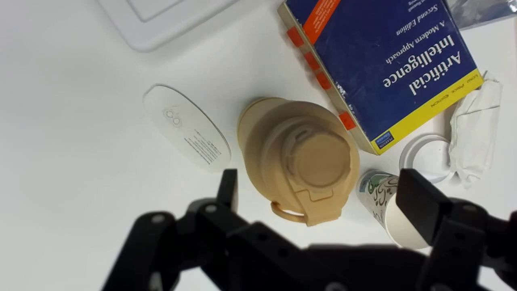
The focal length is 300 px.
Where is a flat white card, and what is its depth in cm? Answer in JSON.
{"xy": [185, 127], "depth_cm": 42.3}
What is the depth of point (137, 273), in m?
0.083
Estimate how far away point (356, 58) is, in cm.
39.0
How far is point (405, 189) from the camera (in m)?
0.151
